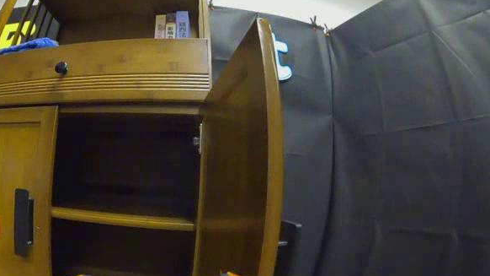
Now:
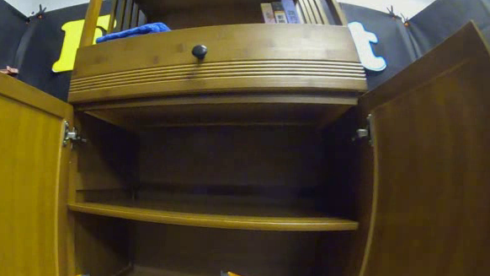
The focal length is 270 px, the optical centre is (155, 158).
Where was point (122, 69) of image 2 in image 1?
[4, 81]
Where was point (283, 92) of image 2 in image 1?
[126, 103]
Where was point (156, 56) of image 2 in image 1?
[30, 71]
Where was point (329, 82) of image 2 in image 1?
[170, 93]
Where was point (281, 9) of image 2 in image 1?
[173, 21]
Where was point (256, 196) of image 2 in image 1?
[135, 195]
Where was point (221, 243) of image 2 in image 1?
[106, 238]
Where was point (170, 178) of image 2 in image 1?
[60, 177]
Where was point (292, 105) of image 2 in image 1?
[138, 114]
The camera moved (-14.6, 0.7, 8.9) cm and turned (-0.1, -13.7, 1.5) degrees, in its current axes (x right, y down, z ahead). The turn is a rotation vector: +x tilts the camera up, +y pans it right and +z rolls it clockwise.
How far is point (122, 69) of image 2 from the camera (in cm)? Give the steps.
In image 1: (4, 81)
Lens distortion: too large to triangulate
Depth by eye ≈ 49.8 cm
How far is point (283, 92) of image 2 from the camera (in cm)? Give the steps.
In image 1: (126, 103)
Lens distortion: too large to triangulate
Depth by eye ≈ 38.8 cm
